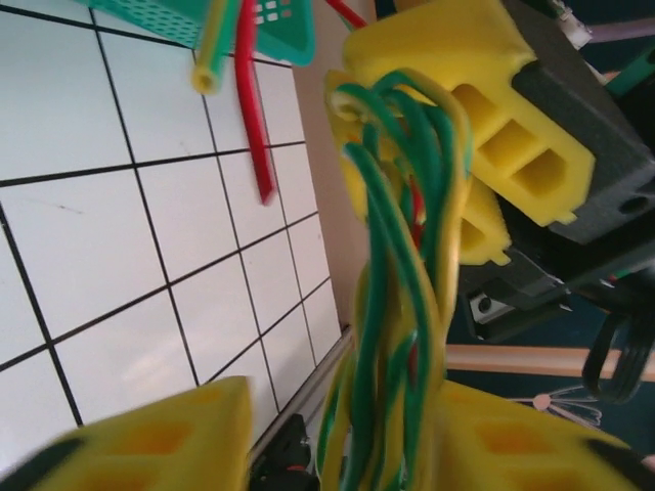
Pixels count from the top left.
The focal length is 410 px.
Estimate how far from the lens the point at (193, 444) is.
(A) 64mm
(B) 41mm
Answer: A
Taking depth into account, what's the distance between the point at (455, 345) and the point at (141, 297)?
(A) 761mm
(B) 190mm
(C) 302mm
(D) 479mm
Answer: D
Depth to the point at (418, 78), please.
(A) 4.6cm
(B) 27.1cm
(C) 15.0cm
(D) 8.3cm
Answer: D
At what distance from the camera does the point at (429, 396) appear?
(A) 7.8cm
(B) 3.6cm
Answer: A
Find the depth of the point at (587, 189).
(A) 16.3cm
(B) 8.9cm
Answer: B
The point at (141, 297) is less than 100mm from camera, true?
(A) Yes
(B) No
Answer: B
